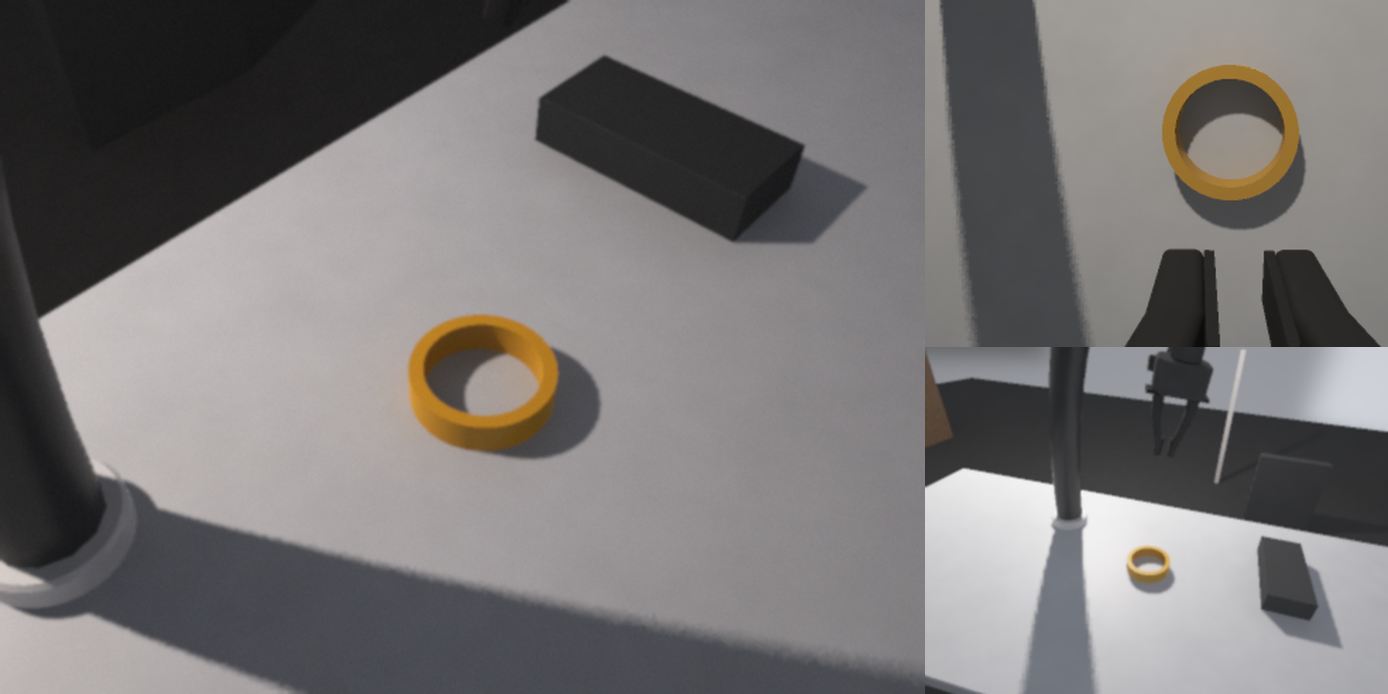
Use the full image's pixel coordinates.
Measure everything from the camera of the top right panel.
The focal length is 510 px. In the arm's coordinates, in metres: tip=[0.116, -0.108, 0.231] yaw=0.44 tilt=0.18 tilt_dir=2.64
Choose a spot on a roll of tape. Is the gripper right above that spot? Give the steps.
Roll of tape: at (1210, 181)
Spot straight below the gripper: (1247, 127)
Gap right in the image ≈ -0.025 m
Gap up in the image ≈ -0.037 m
Image right, in the arm's axes = (cos(yaw), sin(yaw)) = (cos(0.44), sin(0.44)) = (0.905, 0.426)
Image up, in the arm's axes = (-sin(yaw), cos(yaw)) = (-0.426, 0.905)
Move = gap right × image right + gap up × image up = -0.025 × (0.905, 0.426) + (-0.037) × (-0.426, 0.905) = (-0.007, -0.044) m
Goal = tip + move = (0.116, -0.108) + (-0.007, -0.044) = (0.109, -0.152) m
Length of the move = √((-0.007)² + (-0.044)²) = 0.045 m
Lined up (within 0.02 m)? 0.045 ≥ 0.02, so no
